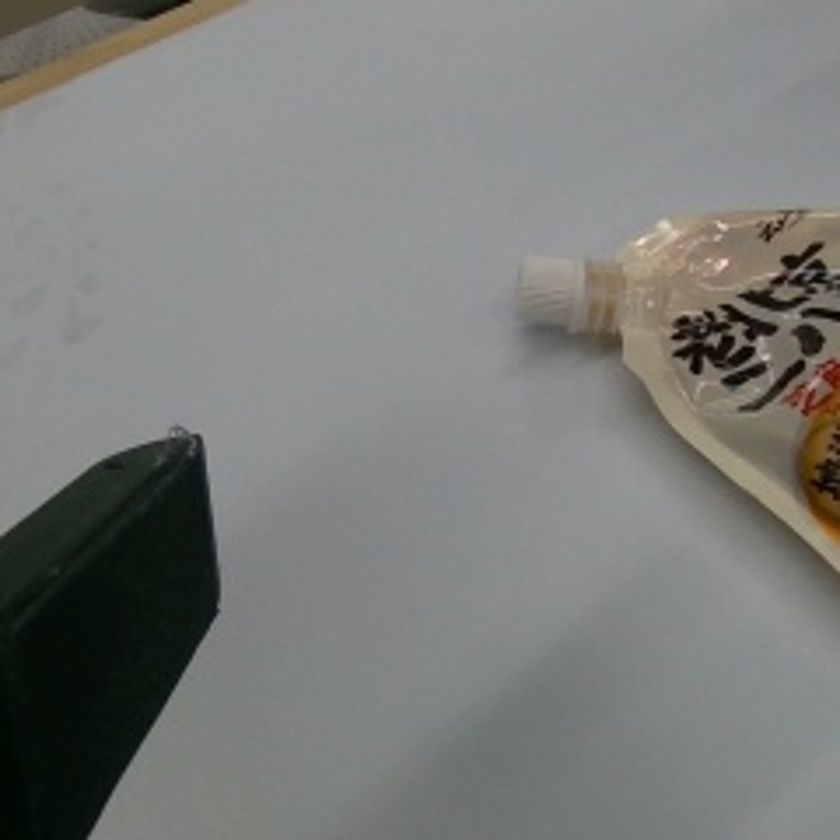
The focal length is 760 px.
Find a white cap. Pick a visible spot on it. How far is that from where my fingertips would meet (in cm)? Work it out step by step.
Where the fingertips would meet: at (541, 470), depth ≈ 11.4 cm
White cap: at (551, 278), depth ≈ 19.6 cm
Forward = object depth − fingertip depth = 19.6 − 11.4 = 8.2 cm
Right of the fingertips ≈ 0.9 cm
Down from the fingertips ≈ -4.4 cm
Straight-line distance = √(forward² + right² + down²) = √(8.2² + 0.9² + (-4.4)²) = 9.3 cm
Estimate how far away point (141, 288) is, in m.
0.253
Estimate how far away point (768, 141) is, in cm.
25.1
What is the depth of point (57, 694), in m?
0.064
